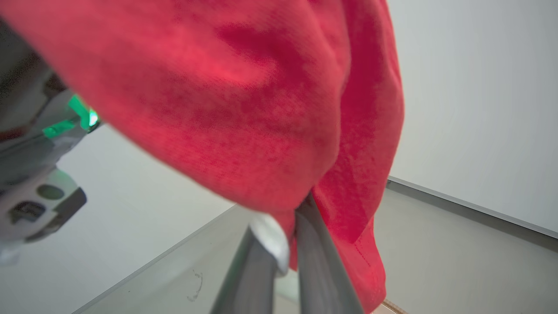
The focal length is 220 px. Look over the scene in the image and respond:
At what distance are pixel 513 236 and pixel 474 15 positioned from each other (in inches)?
25.87

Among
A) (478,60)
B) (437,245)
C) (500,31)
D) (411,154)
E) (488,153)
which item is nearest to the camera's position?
(500,31)

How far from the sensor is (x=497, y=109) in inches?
20.77

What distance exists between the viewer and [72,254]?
55.4 cm

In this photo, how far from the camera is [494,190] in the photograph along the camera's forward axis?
0.61m

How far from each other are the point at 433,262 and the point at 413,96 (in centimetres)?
51.3

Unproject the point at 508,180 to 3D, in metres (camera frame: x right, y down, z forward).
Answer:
(0.643, 0.023, 0.570)

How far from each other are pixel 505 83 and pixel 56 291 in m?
1.26

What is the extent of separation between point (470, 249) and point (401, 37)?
675 mm

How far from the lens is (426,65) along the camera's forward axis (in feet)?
1.97

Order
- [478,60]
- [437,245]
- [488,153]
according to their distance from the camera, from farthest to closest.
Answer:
[437,245]
[488,153]
[478,60]

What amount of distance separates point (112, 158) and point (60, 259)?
1.016 feet

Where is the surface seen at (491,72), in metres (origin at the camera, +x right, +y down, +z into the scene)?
(0.527, -0.249, 0.504)

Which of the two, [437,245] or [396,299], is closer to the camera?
[396,299]

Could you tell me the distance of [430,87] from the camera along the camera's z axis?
0.62 m

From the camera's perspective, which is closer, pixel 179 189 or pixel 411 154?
pixel 179 189

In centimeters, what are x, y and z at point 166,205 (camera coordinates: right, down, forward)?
(-35.1, 10.3, 66.0)

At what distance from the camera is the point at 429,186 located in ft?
2.46

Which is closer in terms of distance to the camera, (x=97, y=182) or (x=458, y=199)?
(x=97, y=182)

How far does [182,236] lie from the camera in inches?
28.62

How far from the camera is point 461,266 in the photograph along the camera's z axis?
0.60m

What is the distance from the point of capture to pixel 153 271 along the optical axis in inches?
27.37

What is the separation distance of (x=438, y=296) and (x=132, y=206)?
87.6 cm
